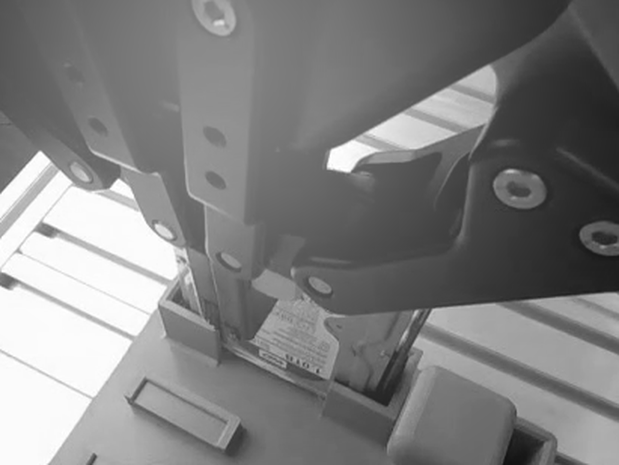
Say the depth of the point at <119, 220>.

14.5 in, roughly.

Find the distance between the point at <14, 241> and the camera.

Roughly 13.9 in.

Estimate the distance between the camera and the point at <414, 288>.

4.1 in or so.

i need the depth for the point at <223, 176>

Roughly 3.7 in.

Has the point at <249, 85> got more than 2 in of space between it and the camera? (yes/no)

Yes

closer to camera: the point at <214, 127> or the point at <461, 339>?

Going with the point at <214, 127>.

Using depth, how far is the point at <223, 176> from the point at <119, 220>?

About 11.6 in apart.

